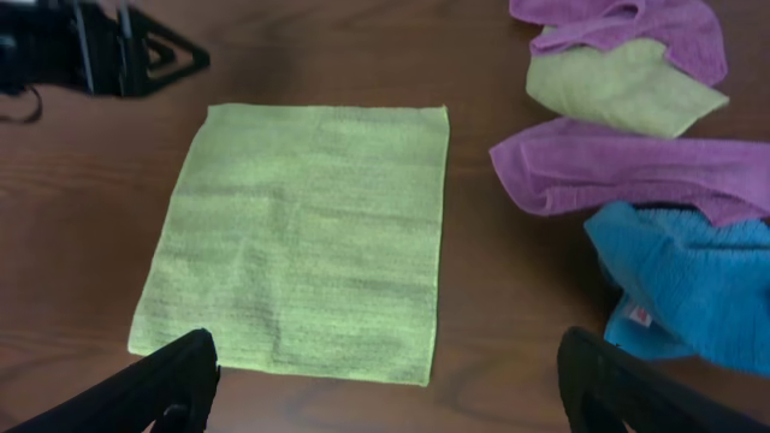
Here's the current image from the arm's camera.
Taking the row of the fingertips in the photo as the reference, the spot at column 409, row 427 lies below it.
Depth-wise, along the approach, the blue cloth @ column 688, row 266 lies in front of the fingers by 18.5 centimetres.
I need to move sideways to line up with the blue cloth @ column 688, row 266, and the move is 23.6 centimetres to the right.
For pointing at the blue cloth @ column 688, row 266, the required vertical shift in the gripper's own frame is down.
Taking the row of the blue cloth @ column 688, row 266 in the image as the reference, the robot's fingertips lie below it.
